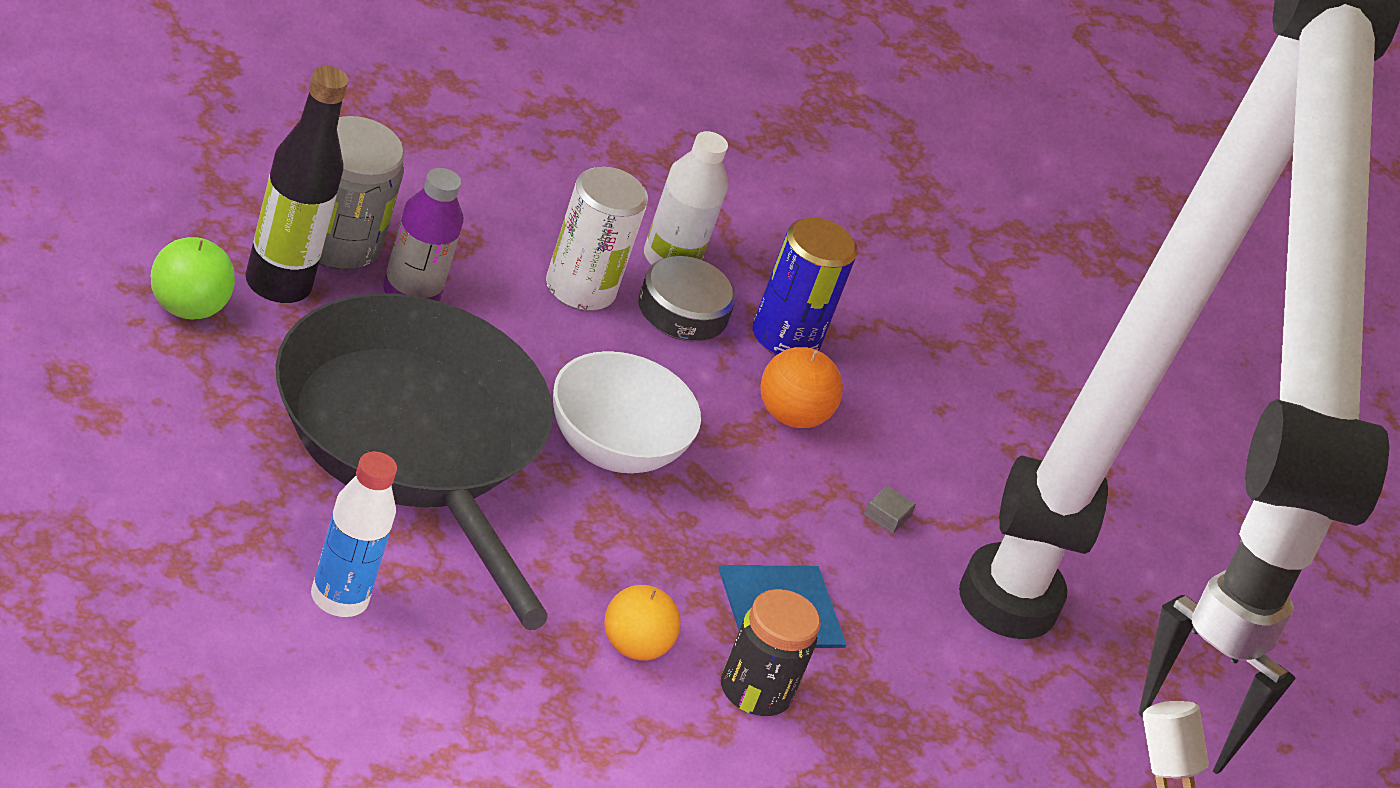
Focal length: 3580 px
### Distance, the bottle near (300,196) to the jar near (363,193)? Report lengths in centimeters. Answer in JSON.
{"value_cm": 8}

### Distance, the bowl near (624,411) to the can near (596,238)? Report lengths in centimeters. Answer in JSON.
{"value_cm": 16}

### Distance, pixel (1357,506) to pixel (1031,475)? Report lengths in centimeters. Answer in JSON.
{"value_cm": 67}

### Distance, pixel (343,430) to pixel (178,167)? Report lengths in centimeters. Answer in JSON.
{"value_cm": 35}

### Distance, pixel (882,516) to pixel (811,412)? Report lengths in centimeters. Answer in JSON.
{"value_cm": 11}

